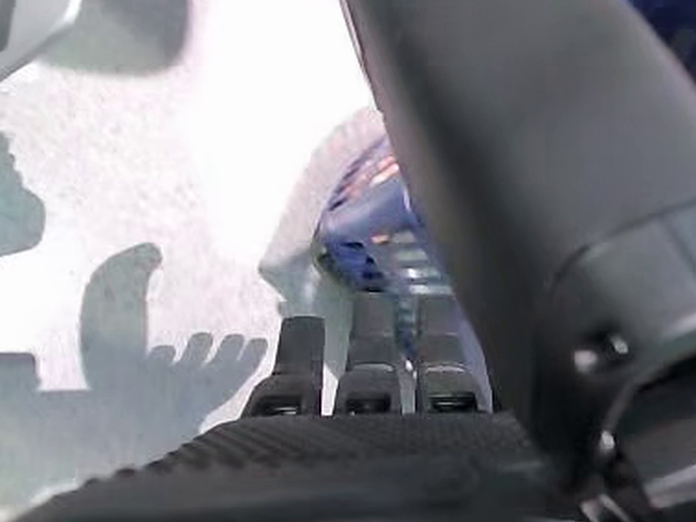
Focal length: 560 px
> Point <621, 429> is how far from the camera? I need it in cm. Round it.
Approximately 6 centimeters.
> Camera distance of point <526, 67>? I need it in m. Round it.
Maybe 0.06 meters.
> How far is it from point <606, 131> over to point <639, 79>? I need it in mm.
approx 9 millimeters
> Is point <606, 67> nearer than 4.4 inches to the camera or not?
yes
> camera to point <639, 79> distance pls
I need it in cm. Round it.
Maybe 6 centimeters.
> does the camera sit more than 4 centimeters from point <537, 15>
yes
